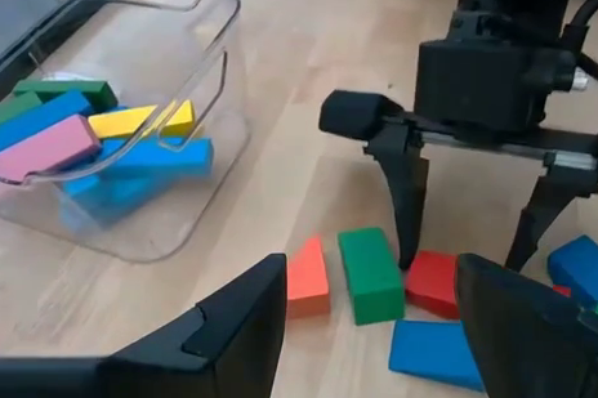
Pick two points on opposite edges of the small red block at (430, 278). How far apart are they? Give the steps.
Physical span ≈ 3.5 cm
Opposite edges: (430, 251), (432, 312)
Apparent span = √((432 − 430)² + (312 − 251)²) = 61 px
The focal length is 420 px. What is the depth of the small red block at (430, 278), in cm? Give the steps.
Distance from the camera = focal length × physical span ÷ apparent span = 420 × 3.5 ÷ 61 = 24.1 cm
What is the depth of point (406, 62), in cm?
38.9
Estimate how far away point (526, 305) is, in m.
0.07
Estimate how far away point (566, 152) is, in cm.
20.8
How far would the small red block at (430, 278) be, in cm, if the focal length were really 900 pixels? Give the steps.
Distance from the camera = focal length × physical span ÷ apparent span = 900 × 3.5 ÷ 61 = 51.6 cm
